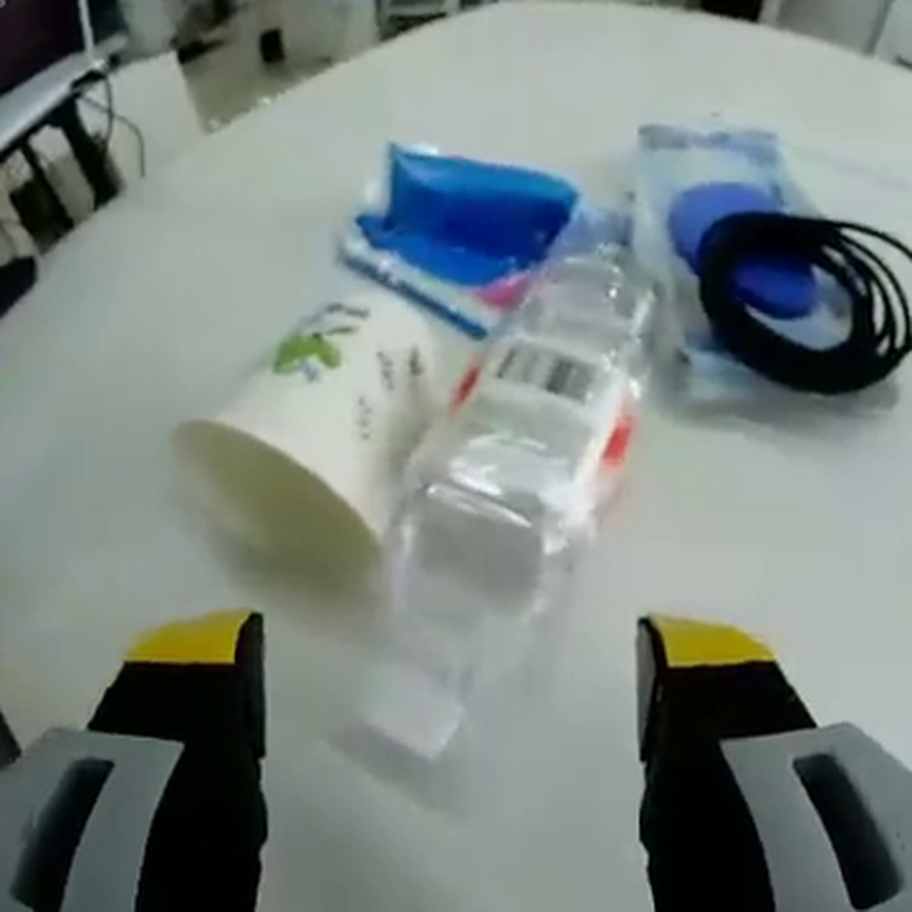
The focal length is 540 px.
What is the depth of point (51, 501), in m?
0.206
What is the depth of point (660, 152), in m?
0.291
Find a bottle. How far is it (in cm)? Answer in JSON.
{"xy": [506, 483], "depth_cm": 13.0}
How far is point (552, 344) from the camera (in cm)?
15.1
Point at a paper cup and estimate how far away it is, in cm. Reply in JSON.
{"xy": [294, 471], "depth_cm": 13.0}
